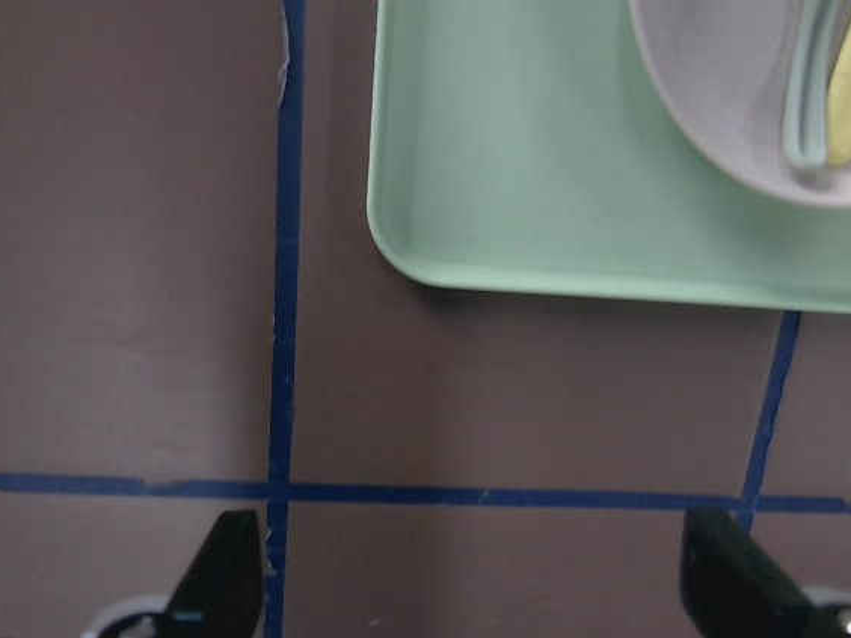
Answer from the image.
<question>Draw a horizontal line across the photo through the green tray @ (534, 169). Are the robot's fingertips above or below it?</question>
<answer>The robot's fingertips appear below the green tray @ (534, 169) in the photo.</answer>
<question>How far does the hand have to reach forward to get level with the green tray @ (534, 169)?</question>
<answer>Ignoring sideways offset, the green tray is ahead of the fingertips along the tool axis by 6.6 inches.</answer>
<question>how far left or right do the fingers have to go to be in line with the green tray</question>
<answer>Lining my fingers up with the green tray takes a sideways move of 1.4 inches to the right.</answer>
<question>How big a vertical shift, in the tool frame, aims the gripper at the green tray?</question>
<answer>In the tool frame, the up-or-down offset from the tool line to the green tray is 3.5 inches up.</answer>
